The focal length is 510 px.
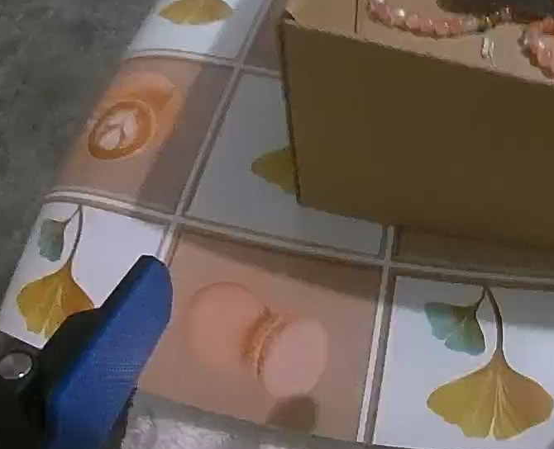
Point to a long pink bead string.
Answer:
(413, 9)

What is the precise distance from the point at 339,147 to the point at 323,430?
0.367ft

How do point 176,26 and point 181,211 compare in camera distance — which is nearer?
point 181,211

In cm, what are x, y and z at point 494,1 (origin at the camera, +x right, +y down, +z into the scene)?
(13.3, -13.7, 27.2)

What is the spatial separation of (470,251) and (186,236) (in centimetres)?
12.8

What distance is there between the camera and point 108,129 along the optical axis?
26.1 cm

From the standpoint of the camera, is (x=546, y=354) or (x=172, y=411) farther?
(x=172, y=411)

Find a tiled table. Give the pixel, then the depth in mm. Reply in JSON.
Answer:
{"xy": [289, 339], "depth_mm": 208}

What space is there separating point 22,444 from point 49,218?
20.3 centimetres

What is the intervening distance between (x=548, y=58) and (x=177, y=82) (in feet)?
0.709

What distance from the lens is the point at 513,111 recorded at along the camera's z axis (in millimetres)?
134

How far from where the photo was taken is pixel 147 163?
0.819 ft

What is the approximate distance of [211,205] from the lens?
0.237m

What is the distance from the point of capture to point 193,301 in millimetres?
217

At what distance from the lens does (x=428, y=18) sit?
10.89 inches

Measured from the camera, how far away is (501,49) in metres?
0.267

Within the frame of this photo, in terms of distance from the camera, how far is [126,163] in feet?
0.820

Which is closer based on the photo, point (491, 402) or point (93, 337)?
point (93, 337)

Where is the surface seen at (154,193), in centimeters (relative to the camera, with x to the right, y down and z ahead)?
(-6.0, -1.3, 24.1)
